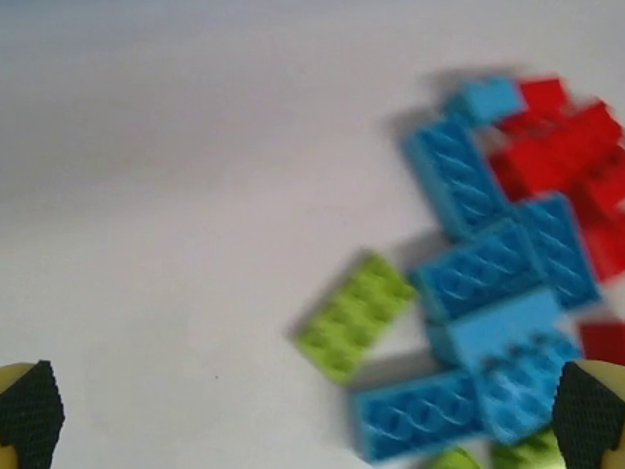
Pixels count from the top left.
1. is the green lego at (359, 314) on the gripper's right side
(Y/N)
Y
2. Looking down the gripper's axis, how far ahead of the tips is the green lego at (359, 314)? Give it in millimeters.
161 millimeters
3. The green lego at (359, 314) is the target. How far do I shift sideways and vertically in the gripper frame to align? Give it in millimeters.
right: 30 millimeters, down: 115 millimeters
